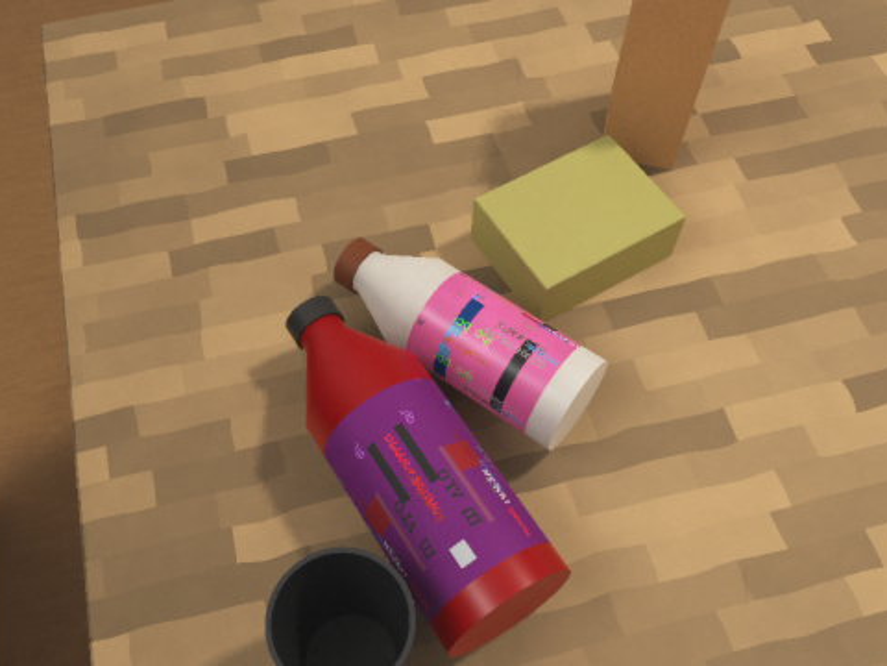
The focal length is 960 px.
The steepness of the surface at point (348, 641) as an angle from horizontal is 0°.
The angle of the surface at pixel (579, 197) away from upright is 90°.
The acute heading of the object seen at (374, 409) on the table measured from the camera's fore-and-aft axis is 35°.
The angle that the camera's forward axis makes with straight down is 31°.
